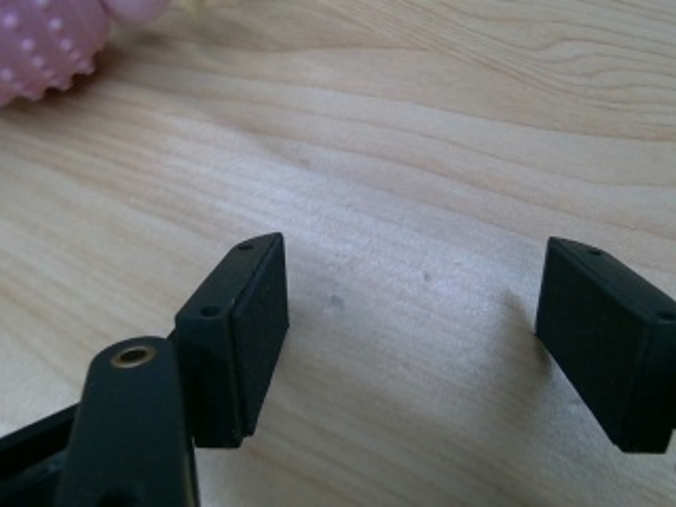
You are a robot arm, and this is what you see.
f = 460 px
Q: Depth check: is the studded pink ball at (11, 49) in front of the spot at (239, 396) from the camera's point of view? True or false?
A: False
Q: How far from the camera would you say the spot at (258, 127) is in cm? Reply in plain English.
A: The camera depth at the spot at (258, 127) is 13.4cm.
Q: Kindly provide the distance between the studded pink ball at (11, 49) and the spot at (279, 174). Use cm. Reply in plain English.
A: distance from the studded pink ball at (11, 49) to the spot at (279, 174) is roughly 6.7cm
